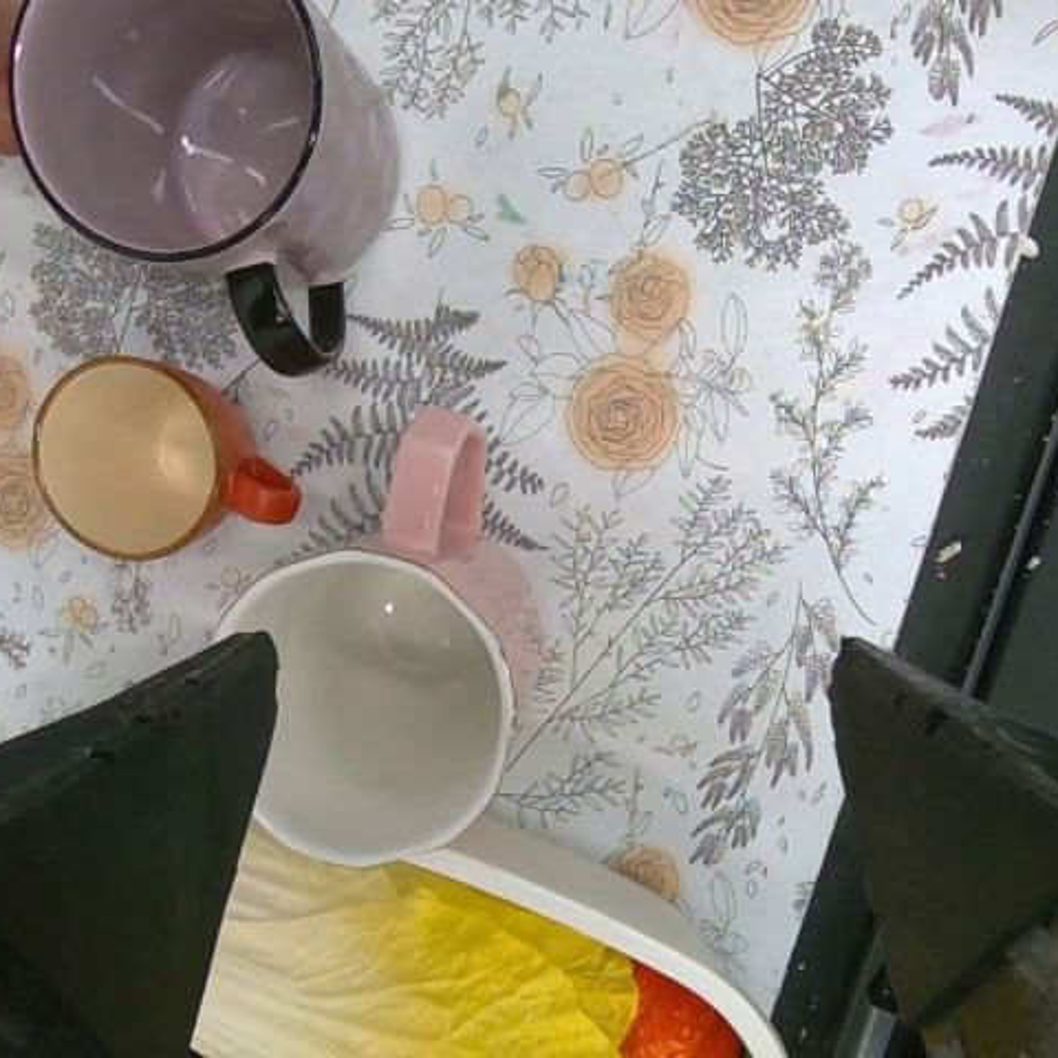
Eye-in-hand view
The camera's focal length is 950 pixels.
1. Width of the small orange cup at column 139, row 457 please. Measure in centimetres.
Looks like 7.0 cm.
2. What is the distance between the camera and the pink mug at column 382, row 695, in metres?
I'd estimate 0.331 m.
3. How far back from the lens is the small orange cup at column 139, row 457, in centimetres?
It's 30.0 cm away.
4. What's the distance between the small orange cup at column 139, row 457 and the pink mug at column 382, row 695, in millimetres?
Estimated: 112 mm.
